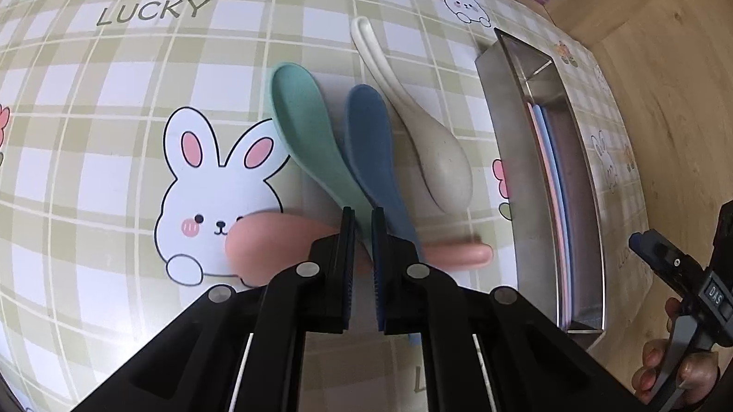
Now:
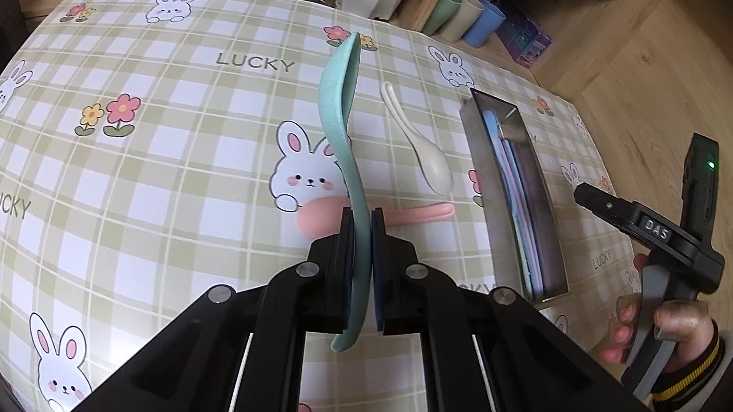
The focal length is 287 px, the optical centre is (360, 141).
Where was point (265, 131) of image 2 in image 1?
[146, 134]
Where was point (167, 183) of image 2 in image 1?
[35, 243]
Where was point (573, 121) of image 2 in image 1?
[594, 73]
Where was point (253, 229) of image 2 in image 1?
[144, 316]
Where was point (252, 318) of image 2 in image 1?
on the gripper
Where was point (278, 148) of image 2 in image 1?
[166, 164]
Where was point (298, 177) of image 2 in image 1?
[200, 220]
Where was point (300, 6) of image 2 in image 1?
out of view
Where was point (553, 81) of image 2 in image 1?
[572, 23]
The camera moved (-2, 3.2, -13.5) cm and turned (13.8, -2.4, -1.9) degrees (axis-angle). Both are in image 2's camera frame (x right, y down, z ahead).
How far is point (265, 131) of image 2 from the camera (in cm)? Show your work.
Match in image 1: (146, 134)
Lens distortion: too large to triangulate
Depth by eye ≈ 26.0 cm
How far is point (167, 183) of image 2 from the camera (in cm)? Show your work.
Match in image 1: (35, 243)
Lens distortion: too large to triangulate
Depth by eye ≈ 19.6 cm
